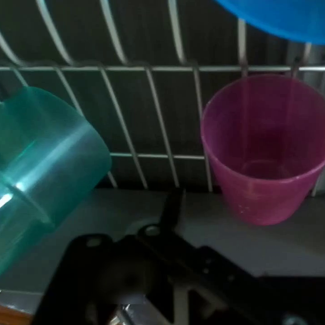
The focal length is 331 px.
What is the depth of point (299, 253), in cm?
25.0
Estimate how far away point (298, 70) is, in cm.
20.6
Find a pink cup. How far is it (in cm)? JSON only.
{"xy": [271, 151], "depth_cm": 25.0}
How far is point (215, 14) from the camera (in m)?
0.191
